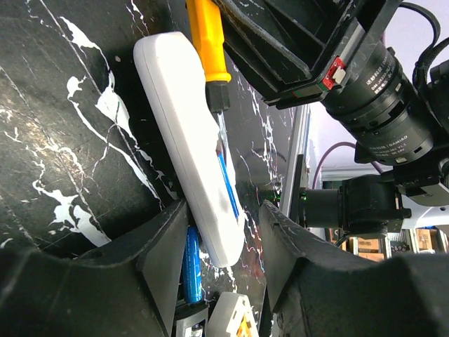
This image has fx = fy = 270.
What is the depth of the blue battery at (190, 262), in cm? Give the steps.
True size ~ 4.3 cm
Edge pixels: (189, 227), (193, 302)
Apparent size = sqrt((193 - 189)**2 + (302 - 227)**2) = 75 px
Depth = focal length * true size / apparent size = 270 * 4.3 / 75 = 15.5 cm
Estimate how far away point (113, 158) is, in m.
0.117
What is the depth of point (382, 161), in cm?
24.1
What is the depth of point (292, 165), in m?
0.469
